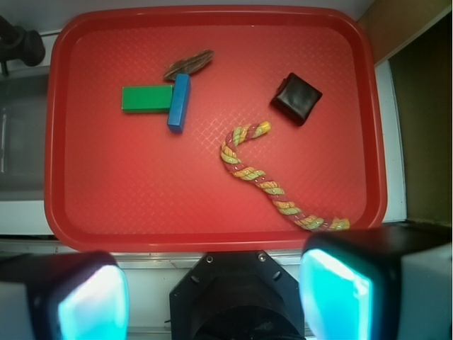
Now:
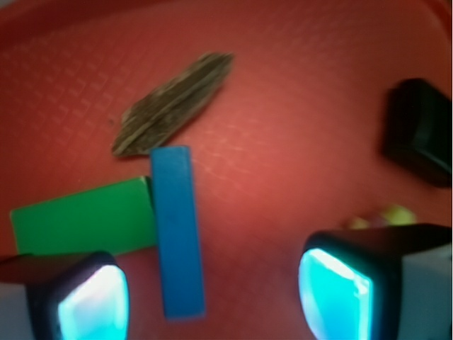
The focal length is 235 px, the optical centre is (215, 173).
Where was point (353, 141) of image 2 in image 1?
[260, 96]
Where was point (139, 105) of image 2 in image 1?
[177, 63]
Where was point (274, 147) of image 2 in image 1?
[225, 90]
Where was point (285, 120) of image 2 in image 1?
[232, 81]
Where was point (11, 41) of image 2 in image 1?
[132, 26]
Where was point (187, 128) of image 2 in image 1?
[192, 76]
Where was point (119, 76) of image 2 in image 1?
[172, 51]
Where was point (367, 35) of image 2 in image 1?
[283, 54]
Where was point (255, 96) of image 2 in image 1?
[223, 70]
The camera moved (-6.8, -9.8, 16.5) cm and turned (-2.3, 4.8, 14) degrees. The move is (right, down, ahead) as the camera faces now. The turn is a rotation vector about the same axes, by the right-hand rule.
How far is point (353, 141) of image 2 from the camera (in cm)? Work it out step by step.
In image 1: (260, 96)
Lens distortion: small
With the camera's turn undone = (260, 96) rotated by (2.3, -4.8, -14) degrees = (219, 80)
Disparity in x = 219 − 353 = -134 px
Pixels from centre = 219 − 215 = 4 px
Depth = (focal length × move right − pixels from centre × move ahead) ÷ disparity = (235 × (-6.8) − 4 × 16.5) ÷ (-134) = (-1598 − 66) ÷ (-134) = -1664 ÷ (-134) = 12.4 cm
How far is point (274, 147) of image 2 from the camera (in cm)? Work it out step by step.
In image 1: (225, 90)
Lens distortion: small
With the camera's turn undone = (225, 90) rotated by (2.3, -4.8, -14) degrees = (184, 81)
Disparity in x = 184 − 274 = -90 px
Pixels from centre = 184 − 215 = -31 px
Depth = (focal length × move right − pixels from centre × move ahead) ÷ disparity = (235 × (-6.8) − (-31) × 16.5) ÷ (-90) = (-1598 − (-511.5)) ÷ (-90) = -1086.5 ÷ (-90) = 12.1 cm
